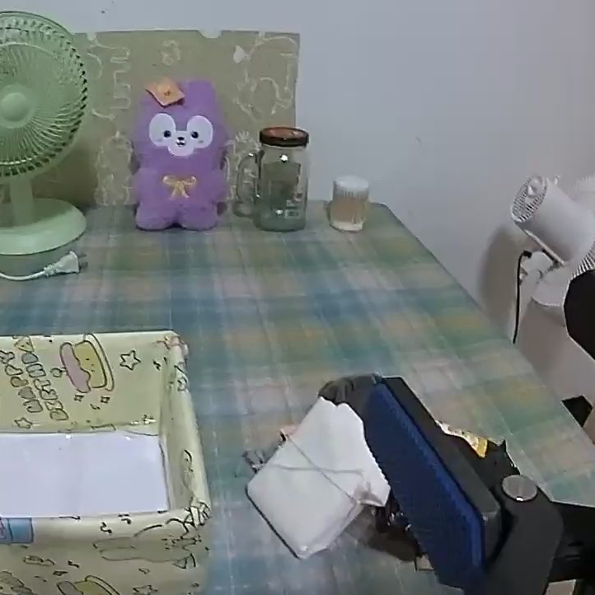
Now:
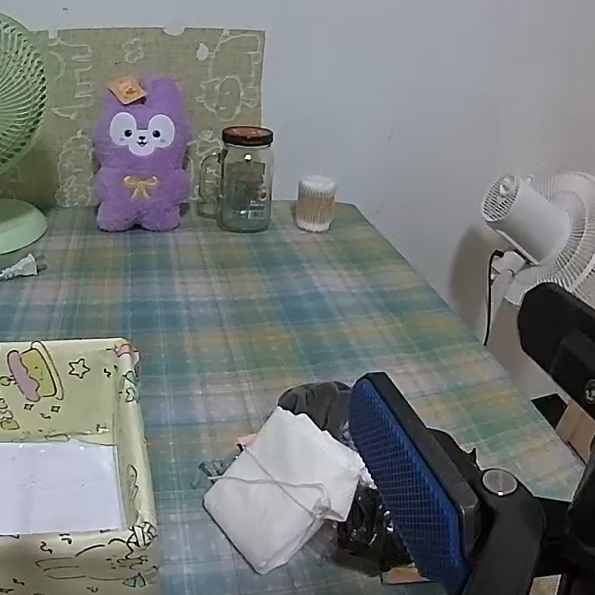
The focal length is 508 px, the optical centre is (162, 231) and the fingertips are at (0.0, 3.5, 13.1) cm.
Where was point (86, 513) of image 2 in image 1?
[136, 499]
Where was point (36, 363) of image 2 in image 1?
[88, 355]
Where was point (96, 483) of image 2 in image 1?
[142, 471]
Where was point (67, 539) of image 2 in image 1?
[127, 519]
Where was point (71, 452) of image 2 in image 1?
[117, 443]
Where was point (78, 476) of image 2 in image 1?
[125, 466]
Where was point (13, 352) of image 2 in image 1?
[66, 344]
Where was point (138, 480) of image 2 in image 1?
[192, 463]
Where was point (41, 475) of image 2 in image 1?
[89, 464]
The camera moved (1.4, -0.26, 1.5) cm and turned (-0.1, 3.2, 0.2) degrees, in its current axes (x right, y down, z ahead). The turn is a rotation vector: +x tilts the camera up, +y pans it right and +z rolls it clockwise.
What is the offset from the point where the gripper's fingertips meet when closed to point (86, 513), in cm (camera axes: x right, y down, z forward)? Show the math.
In image 1: (136, 499)
Lens distortion: too large to triangulate
Estimated depth ≈ 29.0 cm
Right of the camera ≈ -5.0 cm
Down from the camera ≈ 18.3 cm
Offset = (right, down, depth) − fingertips = (-5.0, 18.3, 29.0) − (0.0, 3.5, 13.1) = (-5.0, 14.8, 15.9) cm
Between the fingers? no
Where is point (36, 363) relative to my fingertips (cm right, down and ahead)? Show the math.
In image 1: (88, 355)
Lens distortion: too large to triangulate
Estimated depth ≈ 32.1 cm
Right of the camera ≈ -8.3 cm
Down from the camera ≈ 8.8 cm
Offset = (right, down, depth) − fingertips = (-8.3, 8.8, 32.1) − (0.0, 3.5, 13.1) = (-8.3, 5.3, 19.0) cm
Between the fingers? no
